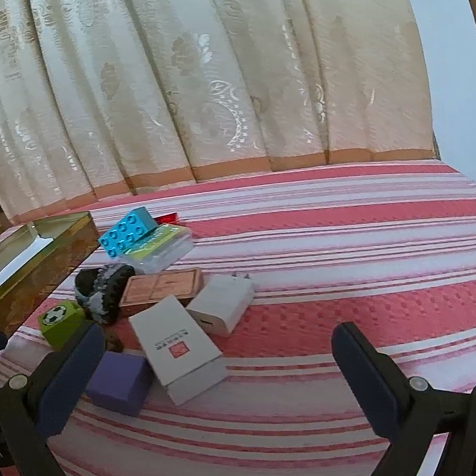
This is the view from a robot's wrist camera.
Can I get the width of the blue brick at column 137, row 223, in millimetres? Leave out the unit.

32

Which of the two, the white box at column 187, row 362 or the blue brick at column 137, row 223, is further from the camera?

blue brick

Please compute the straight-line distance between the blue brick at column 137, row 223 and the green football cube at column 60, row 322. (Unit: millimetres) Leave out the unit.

146

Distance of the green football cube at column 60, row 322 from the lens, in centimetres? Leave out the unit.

19.9

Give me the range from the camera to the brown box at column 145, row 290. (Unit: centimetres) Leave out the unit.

24.1

